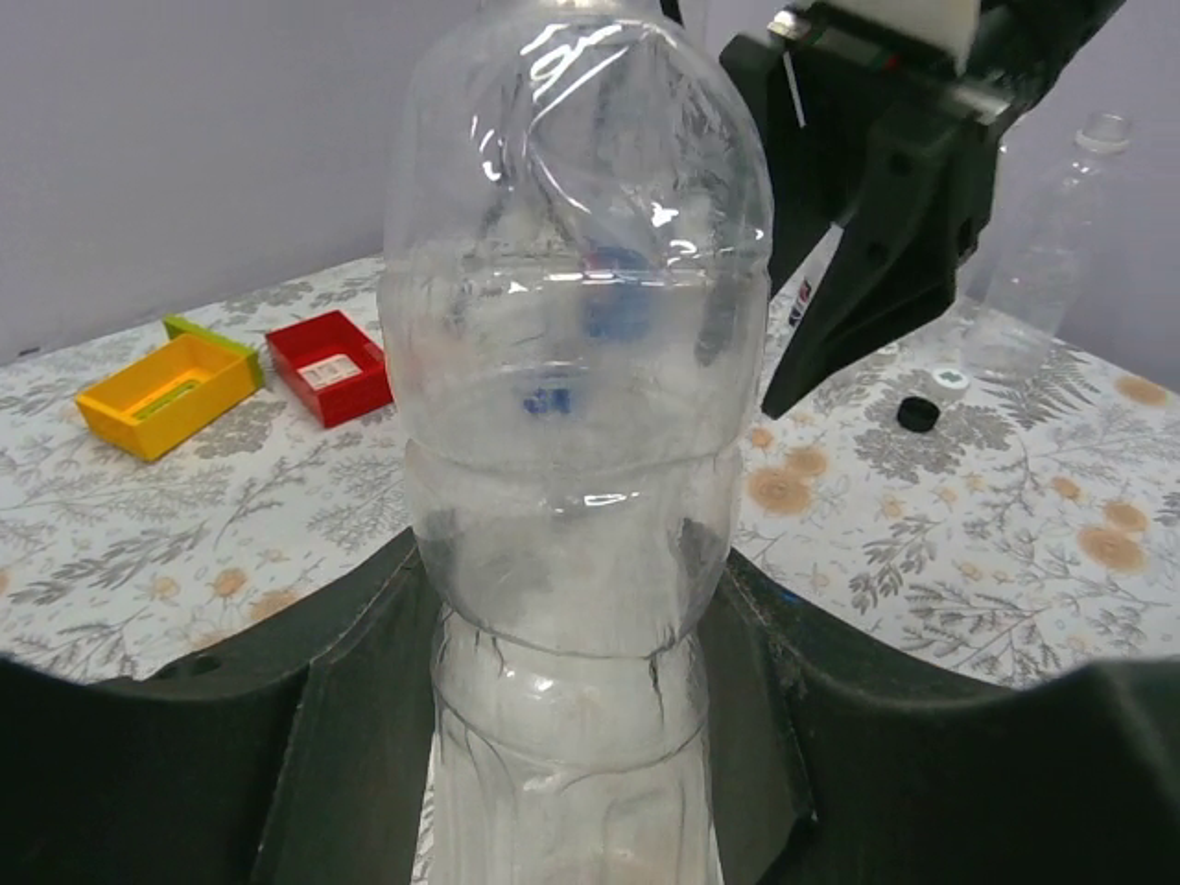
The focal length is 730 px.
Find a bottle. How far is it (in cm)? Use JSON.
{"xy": [576, 284], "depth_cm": 8.8}
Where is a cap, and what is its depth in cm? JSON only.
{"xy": [919, 413], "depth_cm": 55.9}
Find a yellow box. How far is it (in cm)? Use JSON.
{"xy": [141, 423], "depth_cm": 48.1}
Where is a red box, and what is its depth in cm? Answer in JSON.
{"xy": [325, 358], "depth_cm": 59.4}
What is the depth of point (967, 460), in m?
0.538
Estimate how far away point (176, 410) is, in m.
0.501
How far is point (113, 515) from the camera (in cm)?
46.5
